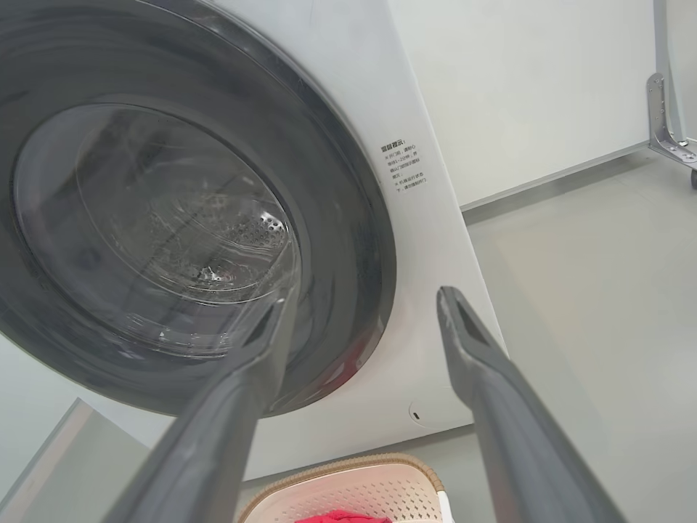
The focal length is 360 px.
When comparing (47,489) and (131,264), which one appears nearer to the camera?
(131,264)

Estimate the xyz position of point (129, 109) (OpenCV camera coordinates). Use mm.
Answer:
(-183, -128, 325)

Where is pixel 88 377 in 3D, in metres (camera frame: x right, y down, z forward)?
(-0.339, 0.151, 0.480)

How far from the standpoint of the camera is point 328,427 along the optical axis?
532 millimetres

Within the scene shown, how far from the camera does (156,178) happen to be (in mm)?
395

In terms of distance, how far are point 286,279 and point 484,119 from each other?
650 millimetres

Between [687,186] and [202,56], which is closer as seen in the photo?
[202,56]

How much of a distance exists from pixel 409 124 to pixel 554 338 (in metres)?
0.49

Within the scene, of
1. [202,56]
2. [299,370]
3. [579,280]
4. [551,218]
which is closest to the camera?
[202,56]

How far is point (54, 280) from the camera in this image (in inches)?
17.07

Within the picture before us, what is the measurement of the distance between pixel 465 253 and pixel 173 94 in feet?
0.99

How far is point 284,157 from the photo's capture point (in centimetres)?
32.1

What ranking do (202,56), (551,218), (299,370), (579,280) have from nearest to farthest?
(202,56) < (299,370) < (579,280) < (551,218)

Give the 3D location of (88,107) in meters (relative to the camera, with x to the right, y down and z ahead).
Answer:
(-0.217, -0.129, 0.323)

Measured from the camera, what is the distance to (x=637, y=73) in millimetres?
755

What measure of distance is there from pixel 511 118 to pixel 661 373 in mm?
607

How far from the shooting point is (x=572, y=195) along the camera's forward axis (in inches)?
36.75

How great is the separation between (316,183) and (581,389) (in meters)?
0.50

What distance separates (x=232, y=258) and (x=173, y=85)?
199mm

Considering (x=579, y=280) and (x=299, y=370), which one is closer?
(x=299, y=370)

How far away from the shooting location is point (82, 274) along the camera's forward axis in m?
0.45

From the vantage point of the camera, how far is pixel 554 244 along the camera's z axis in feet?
2.65

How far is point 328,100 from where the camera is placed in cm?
30.5
